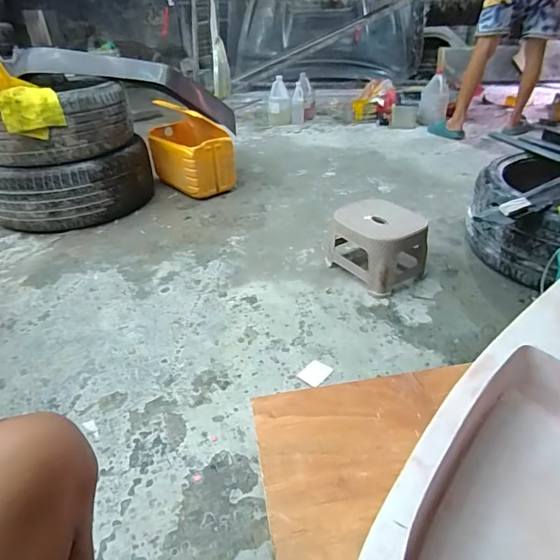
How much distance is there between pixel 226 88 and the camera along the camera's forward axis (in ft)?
7.947

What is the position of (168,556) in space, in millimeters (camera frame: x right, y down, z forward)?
(-180, 447, 672)

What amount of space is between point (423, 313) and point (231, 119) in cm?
138.9

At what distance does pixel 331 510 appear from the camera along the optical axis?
474 millimetres

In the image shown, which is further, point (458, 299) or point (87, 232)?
point (87, 232)

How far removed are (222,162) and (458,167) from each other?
1.201 meters

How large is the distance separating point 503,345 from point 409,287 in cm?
77.4

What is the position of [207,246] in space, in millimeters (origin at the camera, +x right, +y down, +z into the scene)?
(-261, -122, 1485)

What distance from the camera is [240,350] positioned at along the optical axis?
41.72 inches

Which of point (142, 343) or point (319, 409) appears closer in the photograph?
point (319, 409)

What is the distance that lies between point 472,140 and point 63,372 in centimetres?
239.0

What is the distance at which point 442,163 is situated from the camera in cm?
217.3

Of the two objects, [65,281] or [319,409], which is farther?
[65,281]

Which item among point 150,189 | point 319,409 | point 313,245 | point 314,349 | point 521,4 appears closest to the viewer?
point 319,409

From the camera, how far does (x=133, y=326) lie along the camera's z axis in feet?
3.728

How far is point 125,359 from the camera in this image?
104.1 centimetres

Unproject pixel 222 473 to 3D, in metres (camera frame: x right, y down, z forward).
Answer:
(-0.109, 0.365, 0.785)

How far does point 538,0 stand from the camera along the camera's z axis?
6.808 ft

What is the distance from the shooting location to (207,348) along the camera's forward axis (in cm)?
106.7

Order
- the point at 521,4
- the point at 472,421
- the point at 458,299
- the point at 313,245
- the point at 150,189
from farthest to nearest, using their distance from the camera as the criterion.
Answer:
the point at 521,4, the point at 150,189, the point at 313,245, the point at 458,299, the point at 472,421

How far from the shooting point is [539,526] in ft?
1.303

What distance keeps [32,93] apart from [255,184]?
94.3 centimetres

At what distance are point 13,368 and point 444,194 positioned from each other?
171.1 centimetres
